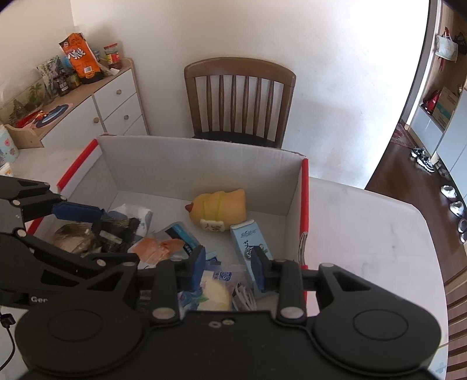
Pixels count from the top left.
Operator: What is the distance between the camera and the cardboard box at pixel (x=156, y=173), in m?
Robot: 0.283 meters
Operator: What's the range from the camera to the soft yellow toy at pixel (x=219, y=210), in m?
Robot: 0.239 meters
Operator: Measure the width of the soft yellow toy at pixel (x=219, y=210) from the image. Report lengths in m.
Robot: 0.044 meters
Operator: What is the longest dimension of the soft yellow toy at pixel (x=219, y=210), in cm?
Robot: 6.7 centimeters
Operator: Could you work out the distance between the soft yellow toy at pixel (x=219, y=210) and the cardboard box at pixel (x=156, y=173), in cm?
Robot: 10.9 centimeters
